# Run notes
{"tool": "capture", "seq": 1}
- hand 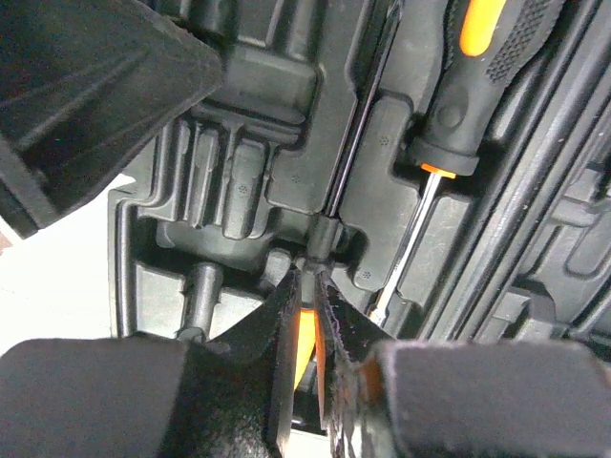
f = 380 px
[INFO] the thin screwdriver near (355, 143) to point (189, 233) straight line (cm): 8
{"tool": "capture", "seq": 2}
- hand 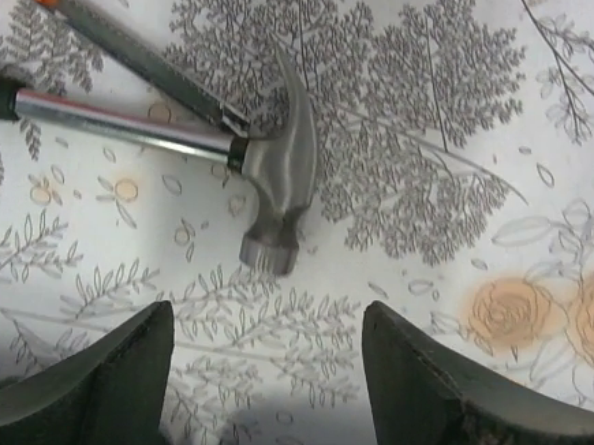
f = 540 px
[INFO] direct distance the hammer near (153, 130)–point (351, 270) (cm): 9
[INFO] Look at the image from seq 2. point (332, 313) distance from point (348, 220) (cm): 4
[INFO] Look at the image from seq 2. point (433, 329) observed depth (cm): 20
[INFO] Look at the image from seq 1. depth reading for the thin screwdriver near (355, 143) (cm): 14
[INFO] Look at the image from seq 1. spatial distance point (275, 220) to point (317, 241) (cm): 2
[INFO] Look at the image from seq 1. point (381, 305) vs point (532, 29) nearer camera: point (532, 29)
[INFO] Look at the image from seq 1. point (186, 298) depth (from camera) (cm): 17
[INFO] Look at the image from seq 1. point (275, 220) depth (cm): 16
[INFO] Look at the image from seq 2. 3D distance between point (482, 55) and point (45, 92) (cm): 15
